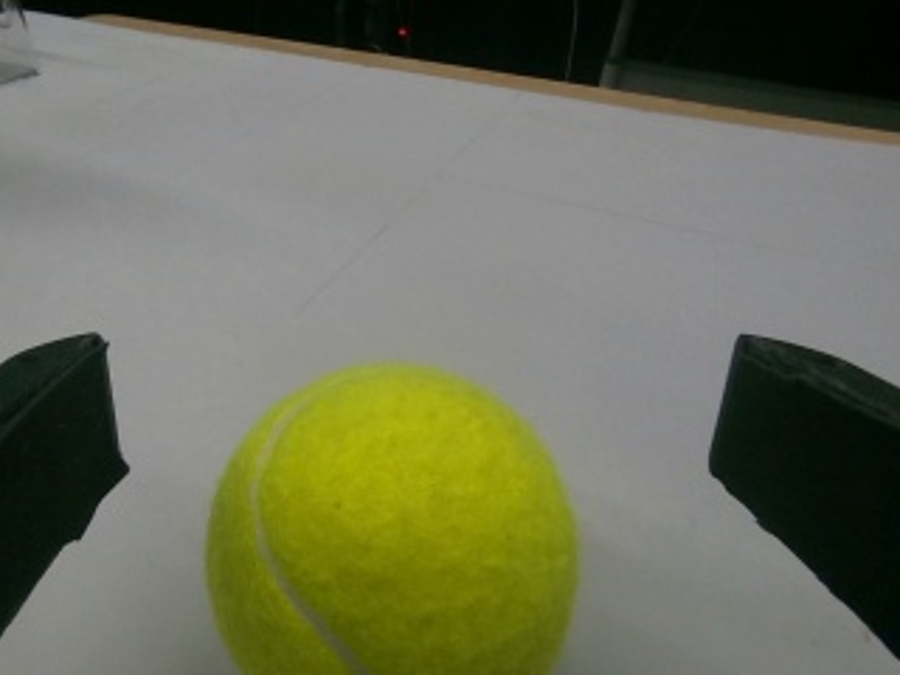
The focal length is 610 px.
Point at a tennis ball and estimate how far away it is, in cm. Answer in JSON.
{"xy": [395, 541], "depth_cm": 8.2}
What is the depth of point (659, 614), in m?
0.138
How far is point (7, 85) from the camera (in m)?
0.421
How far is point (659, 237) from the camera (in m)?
0.267
